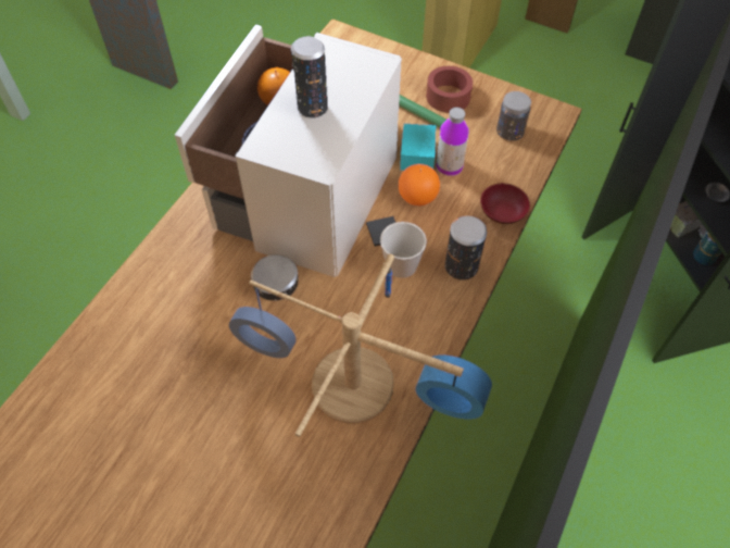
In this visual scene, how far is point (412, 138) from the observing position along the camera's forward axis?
5.068 feet

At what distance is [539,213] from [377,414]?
1483 millimetres

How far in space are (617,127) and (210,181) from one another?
76.01 inches

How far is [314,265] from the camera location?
140.7 cm

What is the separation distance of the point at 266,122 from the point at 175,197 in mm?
1395

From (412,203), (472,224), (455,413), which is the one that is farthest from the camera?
(412,203)

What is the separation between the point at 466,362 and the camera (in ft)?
3.794

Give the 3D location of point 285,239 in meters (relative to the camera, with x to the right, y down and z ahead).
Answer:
(-0.146, -0.063, 1.371)

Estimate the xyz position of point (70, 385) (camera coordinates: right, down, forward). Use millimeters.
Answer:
(-501, 189, 1291)

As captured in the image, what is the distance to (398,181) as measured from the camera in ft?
5.068

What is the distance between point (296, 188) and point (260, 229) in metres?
0.177

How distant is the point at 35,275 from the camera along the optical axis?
7.863 feet

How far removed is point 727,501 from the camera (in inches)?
78.47

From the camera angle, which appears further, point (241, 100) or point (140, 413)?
point (241, 100)

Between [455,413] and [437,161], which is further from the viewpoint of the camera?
[437,161]

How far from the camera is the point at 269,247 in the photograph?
4.638 ft

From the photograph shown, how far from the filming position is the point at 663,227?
0.996 m
